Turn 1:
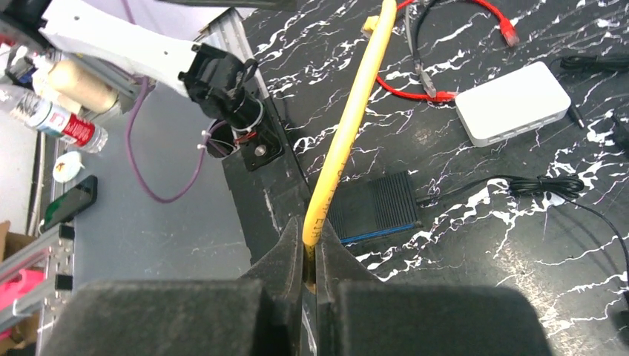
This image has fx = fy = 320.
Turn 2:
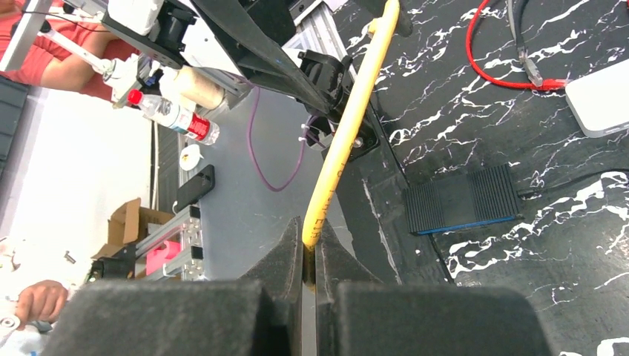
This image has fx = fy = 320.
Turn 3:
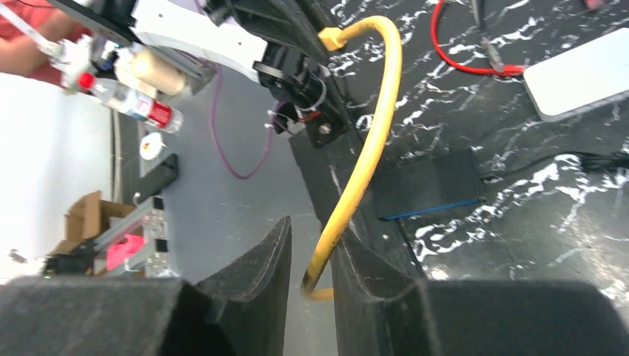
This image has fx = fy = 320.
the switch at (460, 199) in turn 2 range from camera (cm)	42
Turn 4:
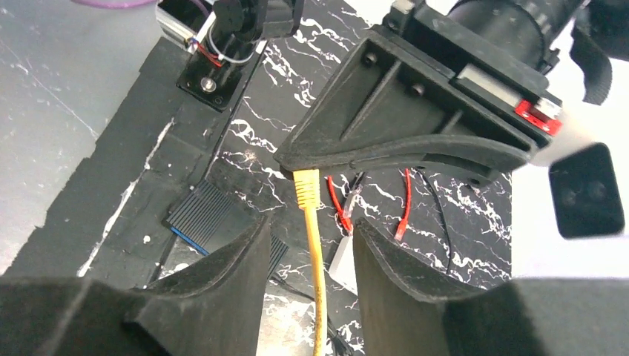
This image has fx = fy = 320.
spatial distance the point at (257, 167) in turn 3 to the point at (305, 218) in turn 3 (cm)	16
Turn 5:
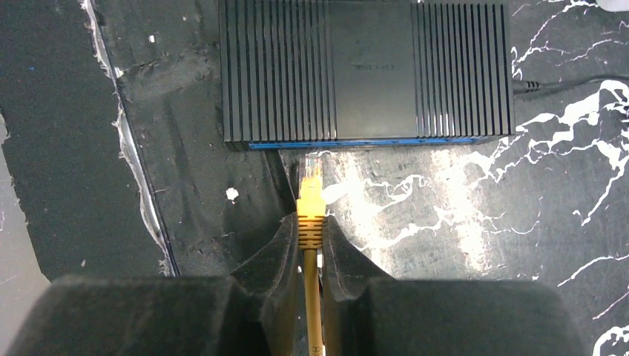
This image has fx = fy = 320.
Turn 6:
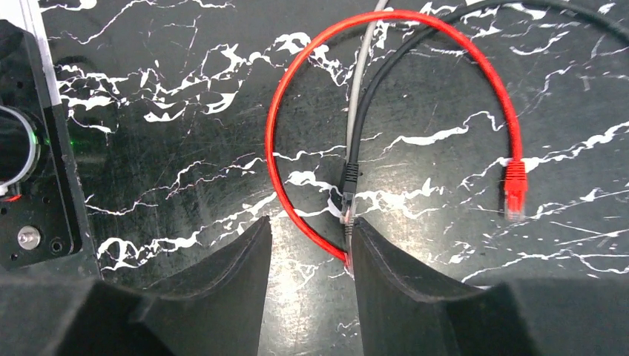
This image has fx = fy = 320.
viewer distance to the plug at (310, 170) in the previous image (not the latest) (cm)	15
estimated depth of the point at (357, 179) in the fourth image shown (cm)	54
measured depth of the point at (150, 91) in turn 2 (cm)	124
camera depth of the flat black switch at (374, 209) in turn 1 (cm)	39
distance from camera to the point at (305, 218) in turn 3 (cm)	54
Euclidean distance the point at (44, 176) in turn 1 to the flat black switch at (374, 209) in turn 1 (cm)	282
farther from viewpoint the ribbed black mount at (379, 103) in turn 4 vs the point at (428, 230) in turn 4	point at (428, 230) in turn 4
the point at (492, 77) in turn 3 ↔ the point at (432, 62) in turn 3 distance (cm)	9
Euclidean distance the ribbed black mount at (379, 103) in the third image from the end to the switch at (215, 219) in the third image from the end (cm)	29
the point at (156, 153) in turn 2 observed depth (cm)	280
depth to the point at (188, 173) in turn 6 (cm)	26
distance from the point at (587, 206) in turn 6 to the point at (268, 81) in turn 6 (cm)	25
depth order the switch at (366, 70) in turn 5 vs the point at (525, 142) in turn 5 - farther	point at (525, 142) in turn 5
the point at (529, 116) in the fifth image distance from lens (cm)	19
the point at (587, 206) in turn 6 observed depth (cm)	23
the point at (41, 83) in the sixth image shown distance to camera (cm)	27
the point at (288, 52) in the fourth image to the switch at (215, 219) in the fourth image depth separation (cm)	14
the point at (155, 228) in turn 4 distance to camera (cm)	36
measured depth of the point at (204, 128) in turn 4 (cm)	42
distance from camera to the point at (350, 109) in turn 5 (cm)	15
